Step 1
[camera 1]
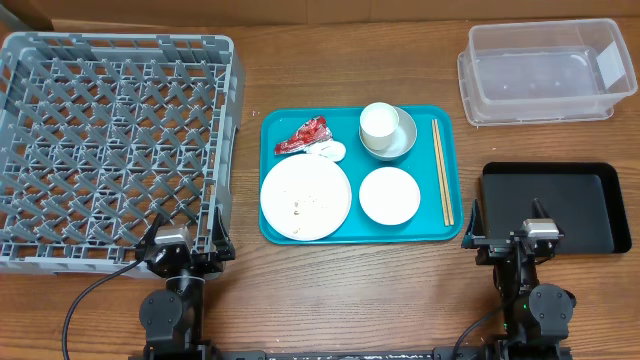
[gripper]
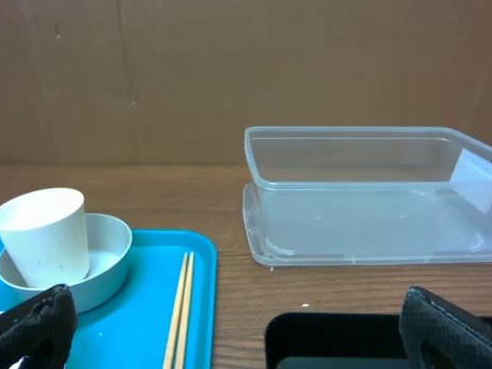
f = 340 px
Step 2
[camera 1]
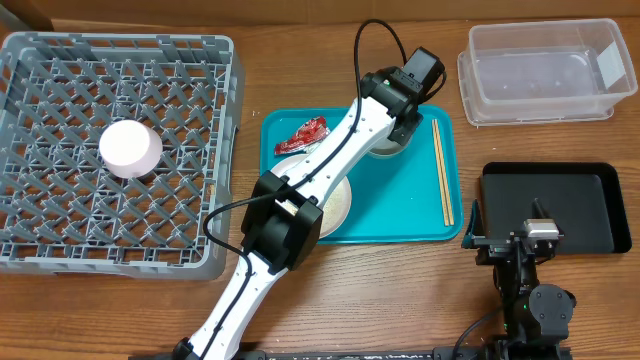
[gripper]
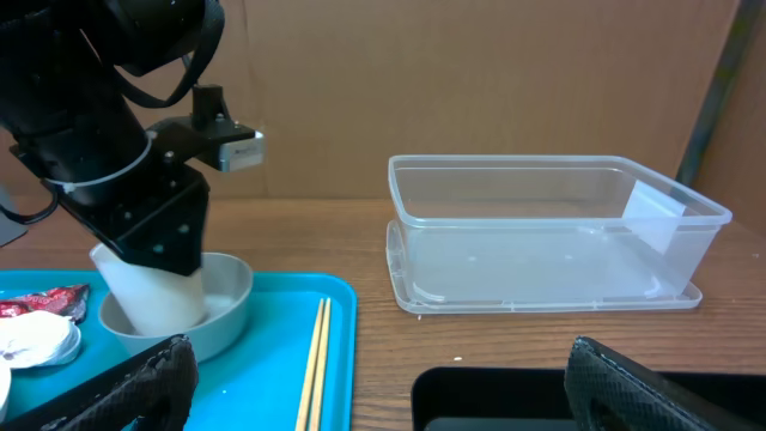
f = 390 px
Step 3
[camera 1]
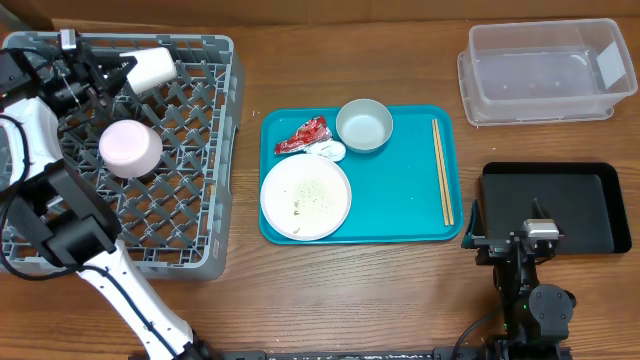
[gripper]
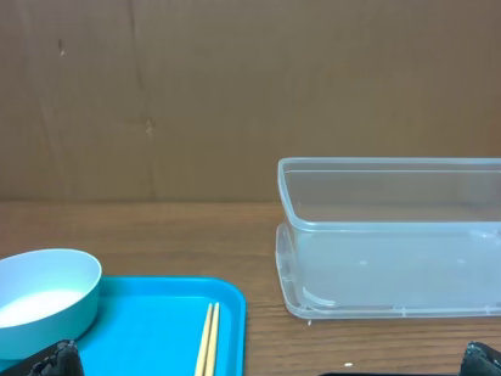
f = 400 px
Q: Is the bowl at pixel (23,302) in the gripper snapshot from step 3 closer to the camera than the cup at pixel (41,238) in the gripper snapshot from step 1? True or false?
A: False.
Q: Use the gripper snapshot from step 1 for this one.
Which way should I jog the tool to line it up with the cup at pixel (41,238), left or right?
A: Left.
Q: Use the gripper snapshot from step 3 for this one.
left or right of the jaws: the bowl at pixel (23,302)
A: Left.
